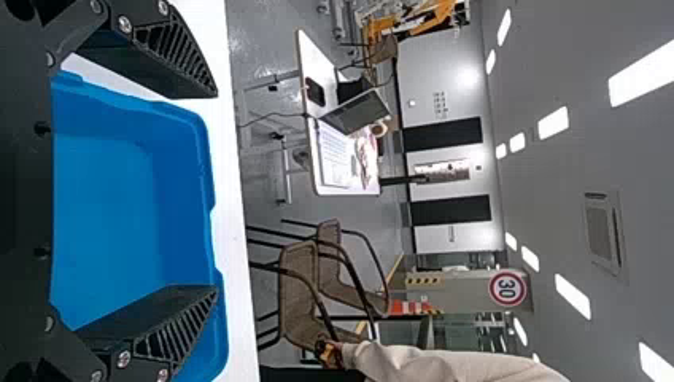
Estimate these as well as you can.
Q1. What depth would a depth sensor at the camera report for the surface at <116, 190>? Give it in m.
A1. Roughly 0.41 m.

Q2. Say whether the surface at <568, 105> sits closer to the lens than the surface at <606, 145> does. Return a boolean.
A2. False

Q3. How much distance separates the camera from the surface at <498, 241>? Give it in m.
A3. Roughly 7.87 m.

